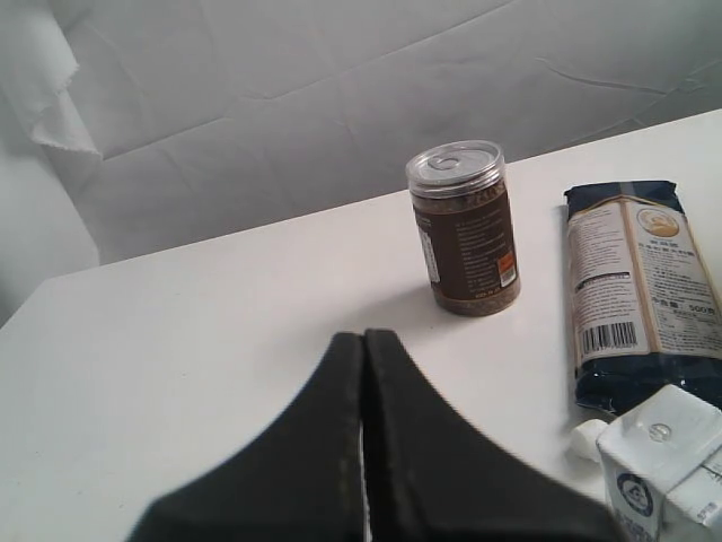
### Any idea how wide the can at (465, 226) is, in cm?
Around 7 cm

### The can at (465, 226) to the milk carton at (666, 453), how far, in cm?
Around 20 cm

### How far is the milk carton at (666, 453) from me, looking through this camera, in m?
Around 0.21 m

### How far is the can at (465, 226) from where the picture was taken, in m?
Around 0.38 m

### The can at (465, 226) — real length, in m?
Around 0.13 m

